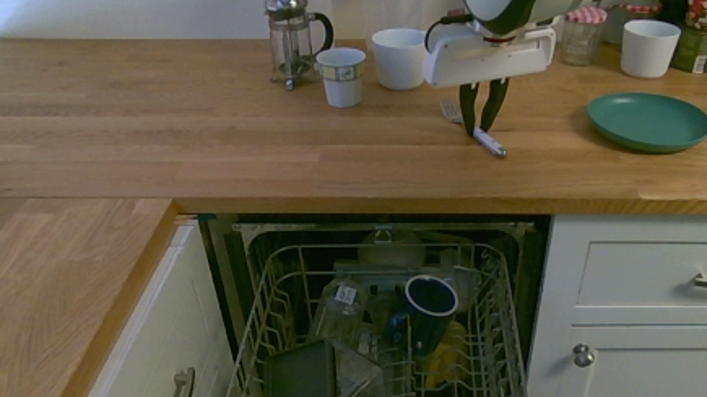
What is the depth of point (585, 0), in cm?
77.2
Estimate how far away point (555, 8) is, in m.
0.745
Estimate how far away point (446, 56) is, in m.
0.877
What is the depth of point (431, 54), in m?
0.878
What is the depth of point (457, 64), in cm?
89.4
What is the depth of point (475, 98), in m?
0.956
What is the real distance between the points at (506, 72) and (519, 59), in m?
0.025
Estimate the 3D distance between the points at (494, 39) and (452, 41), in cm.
6.1
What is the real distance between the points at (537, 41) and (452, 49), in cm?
13.6
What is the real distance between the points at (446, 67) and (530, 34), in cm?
12.6
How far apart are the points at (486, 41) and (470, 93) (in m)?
0.086
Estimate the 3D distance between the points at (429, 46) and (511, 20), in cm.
18.1
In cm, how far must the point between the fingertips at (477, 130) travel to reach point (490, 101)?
5.1
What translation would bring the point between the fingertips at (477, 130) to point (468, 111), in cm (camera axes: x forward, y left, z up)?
-4.7, 1.7, 1.9
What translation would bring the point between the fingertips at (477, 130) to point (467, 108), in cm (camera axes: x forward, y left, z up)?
-5.3, 2.0, 2.3
